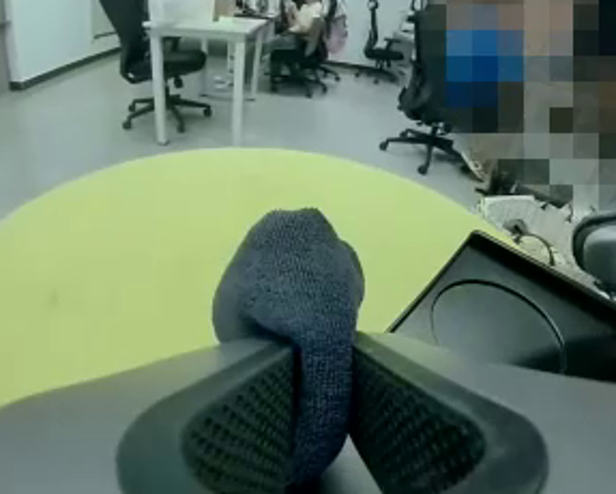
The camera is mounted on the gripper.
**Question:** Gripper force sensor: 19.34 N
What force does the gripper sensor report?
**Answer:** 19.34 N

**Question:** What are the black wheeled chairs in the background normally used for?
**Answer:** Sitting at a desk

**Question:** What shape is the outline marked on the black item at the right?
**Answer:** A circle

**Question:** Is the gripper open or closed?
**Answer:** The gripper is closed on the dark fabric between its jaws.

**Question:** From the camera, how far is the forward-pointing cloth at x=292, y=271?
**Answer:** 0.3 feet

